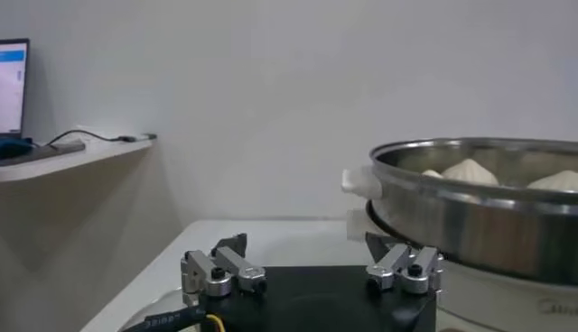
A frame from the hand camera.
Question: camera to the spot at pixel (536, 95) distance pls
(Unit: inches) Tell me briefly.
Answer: 24.7 inches.

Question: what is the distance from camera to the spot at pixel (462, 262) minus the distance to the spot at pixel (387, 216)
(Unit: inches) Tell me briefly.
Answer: About -2.9 inches.

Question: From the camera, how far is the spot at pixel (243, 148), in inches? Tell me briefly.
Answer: Around 28.0 inches.

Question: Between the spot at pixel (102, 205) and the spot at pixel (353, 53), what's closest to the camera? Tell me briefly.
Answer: The spot at pixel (353, 53) is closer.

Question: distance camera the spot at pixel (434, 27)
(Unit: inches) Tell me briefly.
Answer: About 24.1 inches from the camera.

